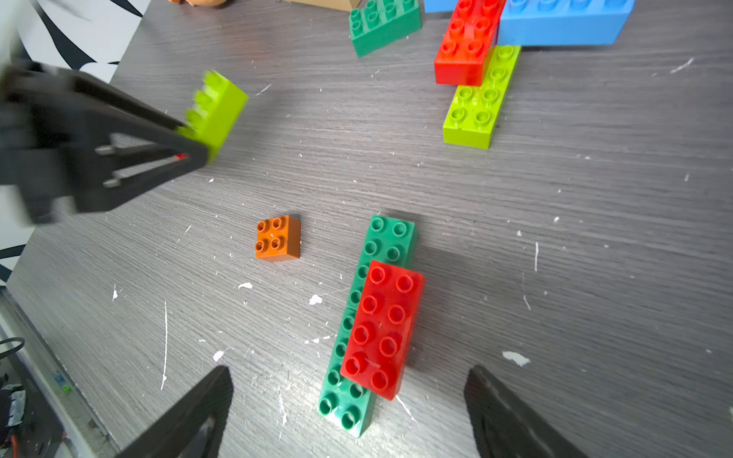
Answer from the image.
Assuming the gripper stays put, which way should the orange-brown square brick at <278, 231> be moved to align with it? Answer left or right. right
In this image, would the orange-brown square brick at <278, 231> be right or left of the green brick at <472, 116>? left
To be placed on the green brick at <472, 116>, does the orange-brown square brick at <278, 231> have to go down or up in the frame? up
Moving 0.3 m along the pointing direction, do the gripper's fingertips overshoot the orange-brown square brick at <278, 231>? yes
